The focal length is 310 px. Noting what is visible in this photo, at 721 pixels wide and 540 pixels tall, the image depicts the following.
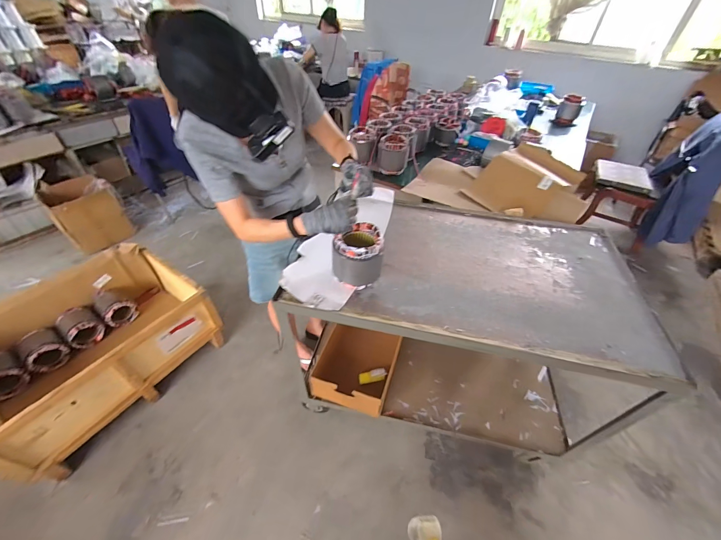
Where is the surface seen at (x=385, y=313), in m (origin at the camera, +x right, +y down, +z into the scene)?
(0.076, 0.130, 0.922)

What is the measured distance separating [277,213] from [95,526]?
1.532 m

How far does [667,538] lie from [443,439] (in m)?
0.927

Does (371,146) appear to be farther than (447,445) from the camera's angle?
Yes

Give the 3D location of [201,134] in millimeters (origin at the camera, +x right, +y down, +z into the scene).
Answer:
(-398, -339, 766)

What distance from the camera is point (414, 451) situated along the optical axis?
1387mm

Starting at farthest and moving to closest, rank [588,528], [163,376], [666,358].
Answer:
1. [163,376]
2. [588,528]
3. [666,358]

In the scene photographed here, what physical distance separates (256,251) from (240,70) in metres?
0.639

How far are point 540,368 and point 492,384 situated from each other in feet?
0.899

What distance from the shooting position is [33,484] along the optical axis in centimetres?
123.7

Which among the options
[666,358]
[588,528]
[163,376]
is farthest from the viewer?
[163,376]

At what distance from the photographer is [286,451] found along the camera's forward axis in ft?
4.496

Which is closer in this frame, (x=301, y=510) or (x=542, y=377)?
(x=301, y=510)

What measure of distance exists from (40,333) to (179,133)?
1.637 m

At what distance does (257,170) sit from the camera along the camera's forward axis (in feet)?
2.860

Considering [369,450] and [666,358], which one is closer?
[666,358]

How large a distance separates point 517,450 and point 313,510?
899mm

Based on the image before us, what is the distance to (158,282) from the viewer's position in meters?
1.953

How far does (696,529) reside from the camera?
50.78 inches

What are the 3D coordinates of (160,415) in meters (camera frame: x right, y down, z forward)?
(-1.001, 0.730, 1.536)

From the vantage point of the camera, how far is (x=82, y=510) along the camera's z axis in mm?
1297

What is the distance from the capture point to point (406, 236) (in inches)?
45.90

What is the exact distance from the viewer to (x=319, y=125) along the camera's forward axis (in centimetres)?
96.1
